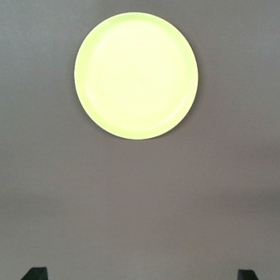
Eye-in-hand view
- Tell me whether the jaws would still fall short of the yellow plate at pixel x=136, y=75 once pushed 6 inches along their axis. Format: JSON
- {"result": true}
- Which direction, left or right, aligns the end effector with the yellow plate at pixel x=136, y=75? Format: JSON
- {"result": "left"}
